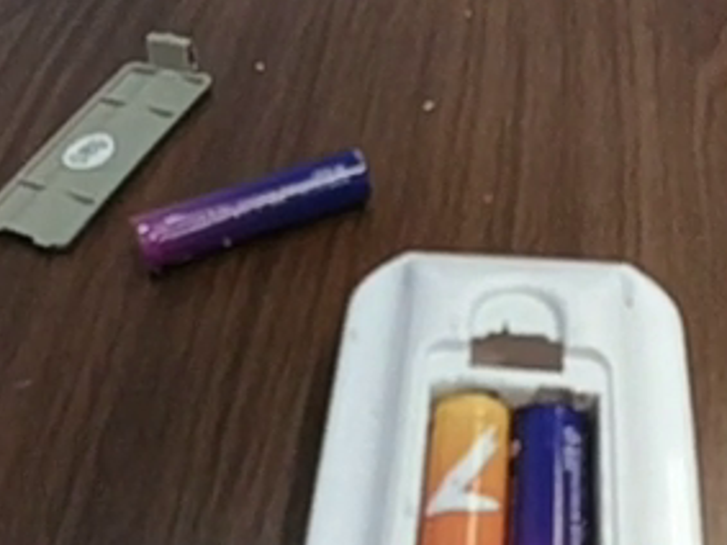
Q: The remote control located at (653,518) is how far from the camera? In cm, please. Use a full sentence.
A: The depth of the remote control located at (653,518) is 9.5 centimetres.
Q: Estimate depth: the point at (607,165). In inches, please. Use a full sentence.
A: The distance between the lens and the point at (607,165) is 6.5 inches.
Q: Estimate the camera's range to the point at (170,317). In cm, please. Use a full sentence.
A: From the lens, the point at (170,317) is about 14.7 centimetres away.
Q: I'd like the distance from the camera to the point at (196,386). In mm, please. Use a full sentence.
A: The point at (196,386) appears at a camera distance of 136 millimetres.
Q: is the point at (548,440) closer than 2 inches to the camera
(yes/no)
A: No
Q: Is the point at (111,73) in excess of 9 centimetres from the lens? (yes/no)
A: Yes
